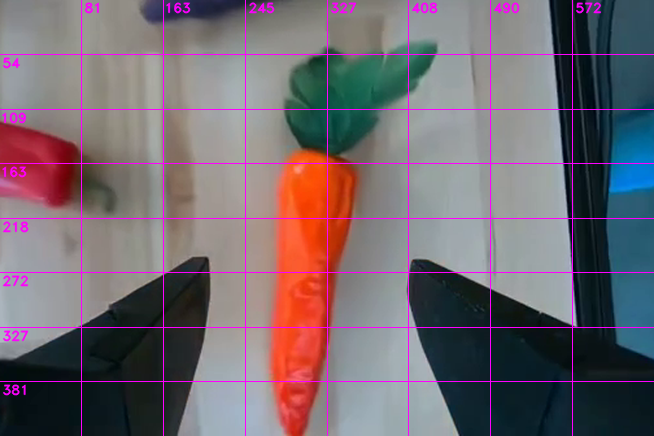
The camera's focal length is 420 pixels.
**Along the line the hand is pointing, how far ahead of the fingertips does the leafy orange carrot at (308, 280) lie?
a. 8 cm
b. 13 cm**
a

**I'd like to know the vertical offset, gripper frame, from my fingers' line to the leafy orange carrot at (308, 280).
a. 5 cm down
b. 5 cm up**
a

